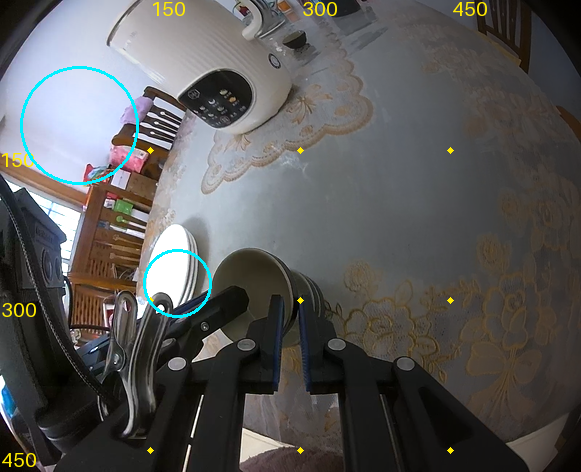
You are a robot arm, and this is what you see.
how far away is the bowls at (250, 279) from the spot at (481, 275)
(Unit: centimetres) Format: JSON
{"estimate_cm": 16.9}
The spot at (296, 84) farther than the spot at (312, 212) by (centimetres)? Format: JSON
{"estimate_cm": 8.9}
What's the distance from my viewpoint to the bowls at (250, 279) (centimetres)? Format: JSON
{"estimate_cm": 14.2}
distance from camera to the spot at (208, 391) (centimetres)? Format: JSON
{"estimate_cm": 5.3}
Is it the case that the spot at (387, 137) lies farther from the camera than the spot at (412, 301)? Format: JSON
{"estimate": true}
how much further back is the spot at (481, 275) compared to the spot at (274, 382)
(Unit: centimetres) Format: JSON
{"estimate_cm": 5.4}
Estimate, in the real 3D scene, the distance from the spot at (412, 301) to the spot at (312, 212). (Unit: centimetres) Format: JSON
{"estimate_cm": 12.5}
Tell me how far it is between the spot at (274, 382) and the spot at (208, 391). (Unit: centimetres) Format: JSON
{"estimate_cm": 2.3}
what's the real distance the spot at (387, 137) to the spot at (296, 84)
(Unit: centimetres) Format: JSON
{"estimate_cm": 21.9}
